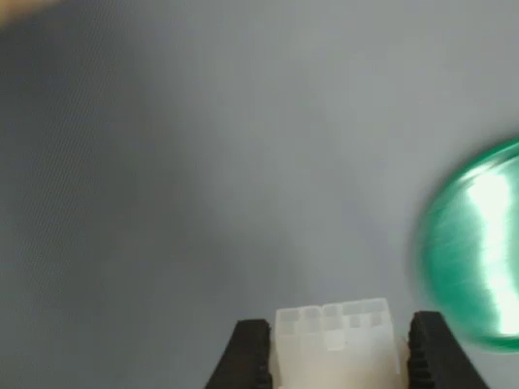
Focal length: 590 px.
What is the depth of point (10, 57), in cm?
20.3
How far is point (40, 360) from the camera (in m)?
0.232
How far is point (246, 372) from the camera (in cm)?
9.9
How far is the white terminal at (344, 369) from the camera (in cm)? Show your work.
True span: about 2.5 cm
Opposite edges: (273, 377), (400, 363)
Apparent span = sqrt((400 - 273)^2 + (377 - 363)^2) = 128 px
Depth = focal length * true span / apparent span = 590 * 2.5 / 128 = 11.5 cm
